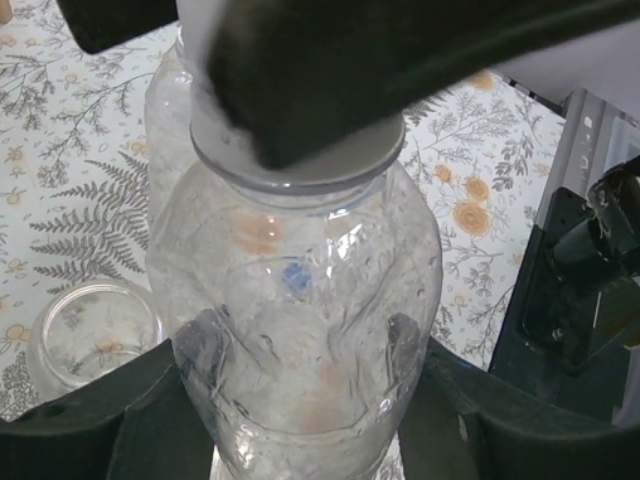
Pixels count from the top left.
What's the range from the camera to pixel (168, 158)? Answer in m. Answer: 0.289 metres
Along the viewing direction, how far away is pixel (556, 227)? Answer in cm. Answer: 51.7 centimetres
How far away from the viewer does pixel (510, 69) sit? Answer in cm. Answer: 67.1 centimetres
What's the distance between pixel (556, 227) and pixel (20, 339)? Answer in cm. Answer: 49.5 centimetres
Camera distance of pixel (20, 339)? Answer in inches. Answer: 12.9 inches
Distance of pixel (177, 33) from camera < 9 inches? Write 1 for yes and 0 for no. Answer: 0
